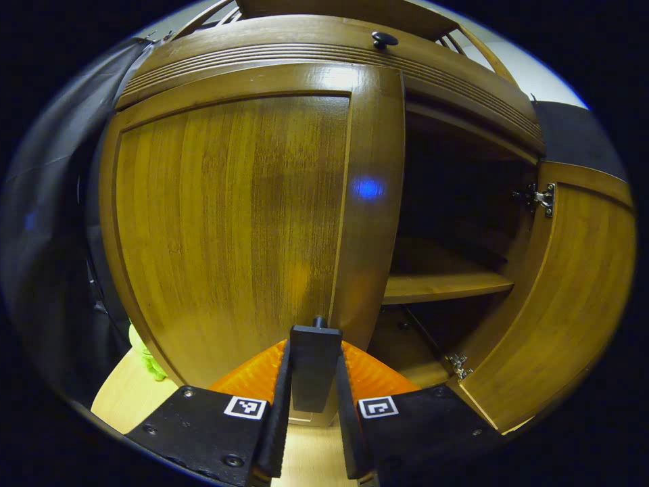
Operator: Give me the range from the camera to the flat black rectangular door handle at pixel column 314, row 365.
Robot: Close to 118 mm.
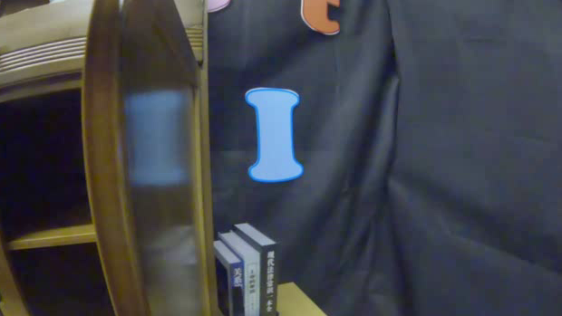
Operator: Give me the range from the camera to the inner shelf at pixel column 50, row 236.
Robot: Close to 267 mm.
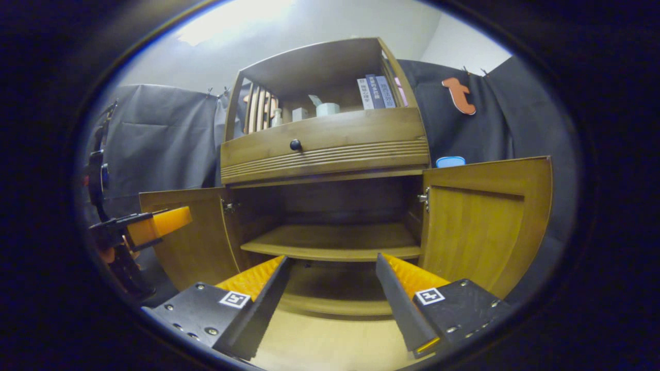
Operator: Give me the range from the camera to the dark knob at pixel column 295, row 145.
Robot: Close to 312 mm.
